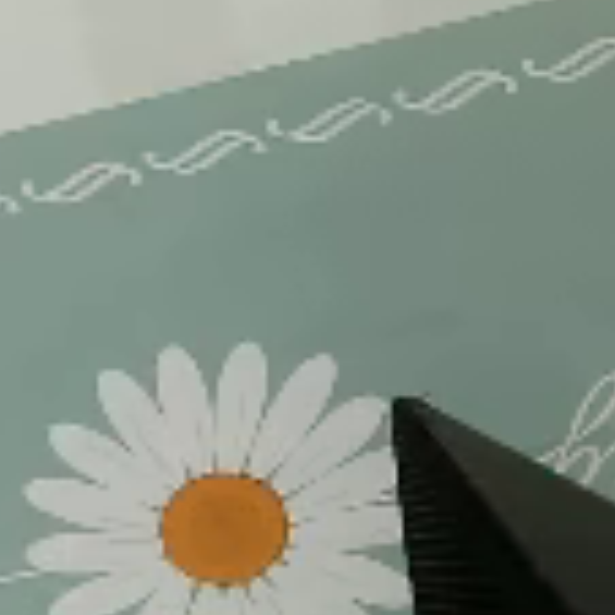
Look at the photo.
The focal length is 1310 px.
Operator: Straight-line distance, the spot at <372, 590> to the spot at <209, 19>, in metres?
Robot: About 0.178 m.
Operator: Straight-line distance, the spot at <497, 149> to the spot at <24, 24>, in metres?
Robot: About 0.133 m.
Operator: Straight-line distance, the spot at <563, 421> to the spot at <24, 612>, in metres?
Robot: About 0.170 m.
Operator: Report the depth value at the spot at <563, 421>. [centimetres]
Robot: About 39.3 cm.
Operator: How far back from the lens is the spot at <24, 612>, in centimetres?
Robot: About 39.3 cm.
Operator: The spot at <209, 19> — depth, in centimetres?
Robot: About 34.5 cm.
